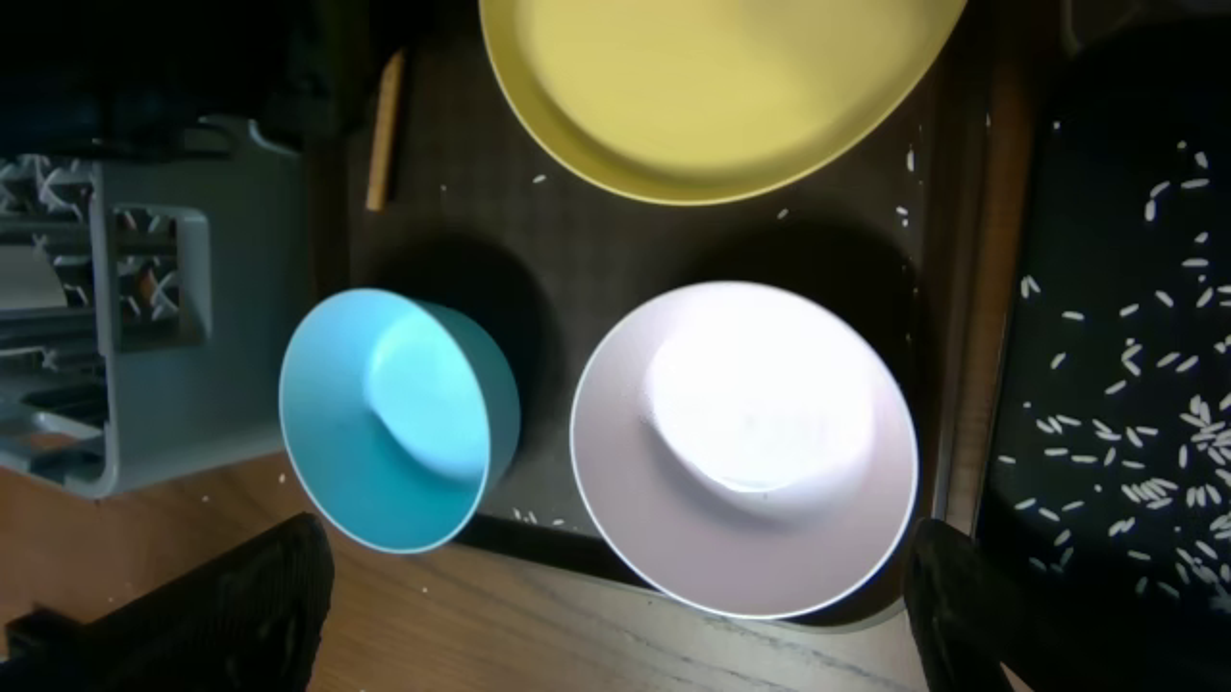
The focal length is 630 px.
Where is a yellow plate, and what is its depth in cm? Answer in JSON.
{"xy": [695, 98], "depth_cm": 24.7}
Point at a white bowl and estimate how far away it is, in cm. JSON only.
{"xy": [745, 454], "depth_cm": 25.6}
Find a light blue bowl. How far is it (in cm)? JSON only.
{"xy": [399, 410], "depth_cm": 32.7}
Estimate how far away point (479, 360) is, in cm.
25.9
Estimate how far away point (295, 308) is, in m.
0.34
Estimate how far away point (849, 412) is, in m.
0.23
